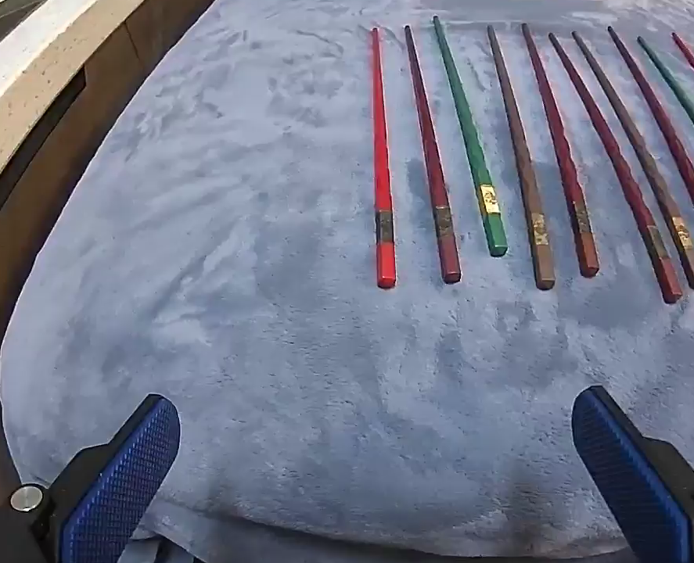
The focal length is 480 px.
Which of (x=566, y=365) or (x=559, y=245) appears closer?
(x=566, y=365)

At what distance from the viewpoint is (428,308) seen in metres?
0.196

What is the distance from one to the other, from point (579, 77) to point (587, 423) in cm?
25.7

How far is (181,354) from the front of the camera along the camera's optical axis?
0.200 m

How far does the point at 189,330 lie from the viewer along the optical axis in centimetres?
20.7

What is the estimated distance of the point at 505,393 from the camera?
169mm

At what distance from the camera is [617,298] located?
0.597 feet

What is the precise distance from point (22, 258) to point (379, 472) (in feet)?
0.987

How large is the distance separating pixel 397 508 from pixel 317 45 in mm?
320

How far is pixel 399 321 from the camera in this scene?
0.194 metres

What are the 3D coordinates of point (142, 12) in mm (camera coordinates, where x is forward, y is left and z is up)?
(430, 227, 288)

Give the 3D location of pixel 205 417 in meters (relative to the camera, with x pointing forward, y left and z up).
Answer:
(0.182, 0.057, -0.055)

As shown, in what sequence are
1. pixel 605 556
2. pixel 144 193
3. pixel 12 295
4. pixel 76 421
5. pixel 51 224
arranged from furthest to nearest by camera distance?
pixel 51 224, pixel 12 295, pixel 144 193, pixel 76 421, pixel 605 556

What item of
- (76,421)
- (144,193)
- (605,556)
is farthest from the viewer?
(144,193)

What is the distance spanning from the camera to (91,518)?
2.75 inches

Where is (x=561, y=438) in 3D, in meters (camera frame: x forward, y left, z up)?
(0.156, -0.077, -0.058)

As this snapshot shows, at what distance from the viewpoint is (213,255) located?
0.230 m

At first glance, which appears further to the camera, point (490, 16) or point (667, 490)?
point (490, 16)

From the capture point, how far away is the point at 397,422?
0.559 feet

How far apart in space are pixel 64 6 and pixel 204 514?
0.441 metres

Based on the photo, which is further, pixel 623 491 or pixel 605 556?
pixel 605 556

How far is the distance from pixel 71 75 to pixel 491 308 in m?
0.361
